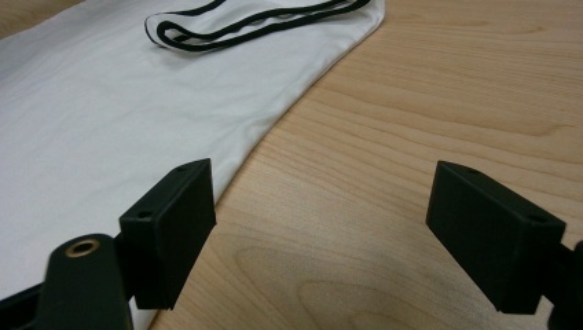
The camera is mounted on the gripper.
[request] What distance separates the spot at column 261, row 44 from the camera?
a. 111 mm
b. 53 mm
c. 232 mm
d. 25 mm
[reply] c
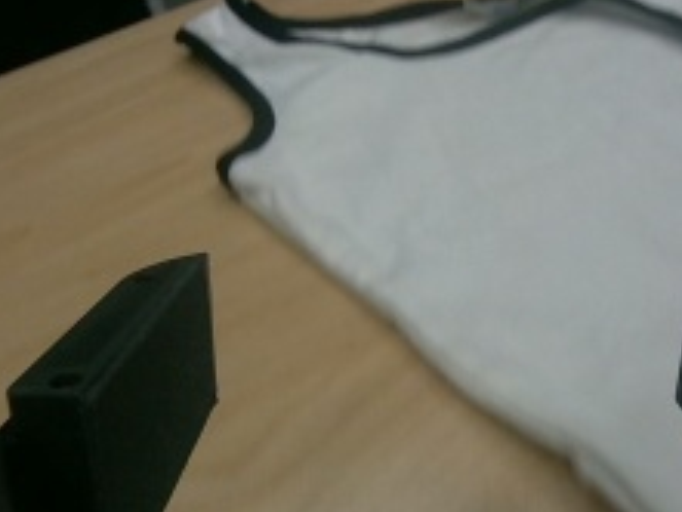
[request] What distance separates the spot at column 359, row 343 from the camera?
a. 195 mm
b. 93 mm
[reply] a
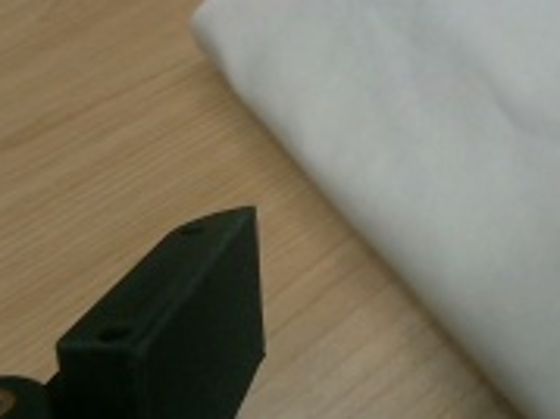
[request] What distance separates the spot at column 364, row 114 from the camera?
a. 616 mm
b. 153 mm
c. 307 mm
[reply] b
